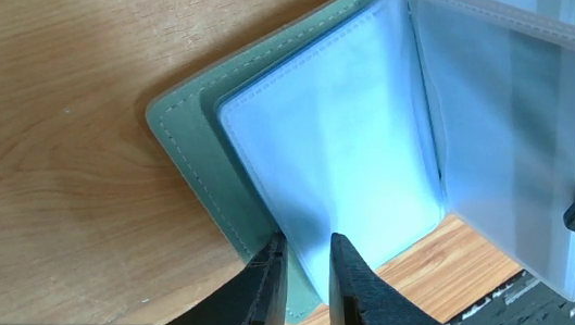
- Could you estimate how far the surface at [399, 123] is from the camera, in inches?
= 5.7
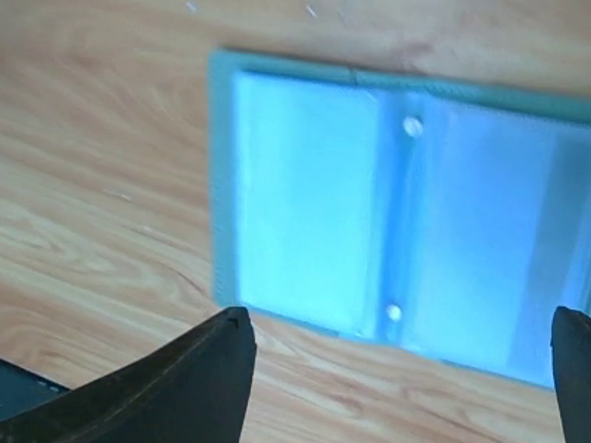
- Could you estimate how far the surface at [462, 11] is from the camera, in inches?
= 7.7
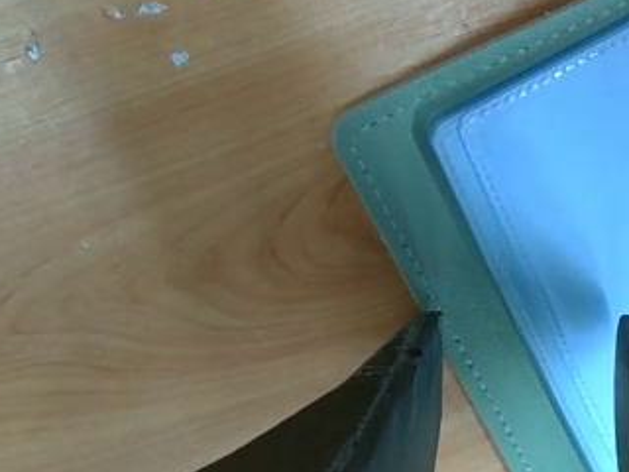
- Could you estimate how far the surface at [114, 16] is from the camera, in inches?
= 4.9
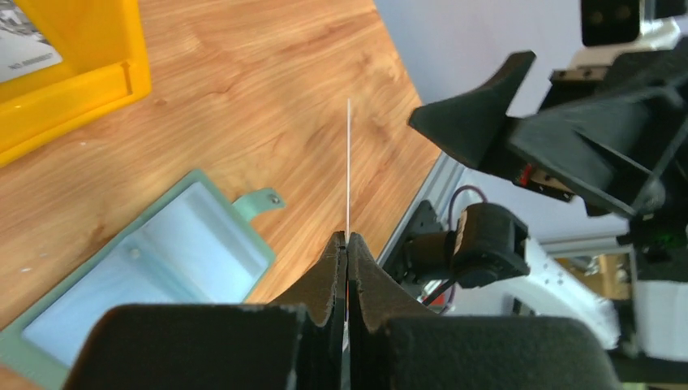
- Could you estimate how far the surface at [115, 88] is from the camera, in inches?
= 8.4
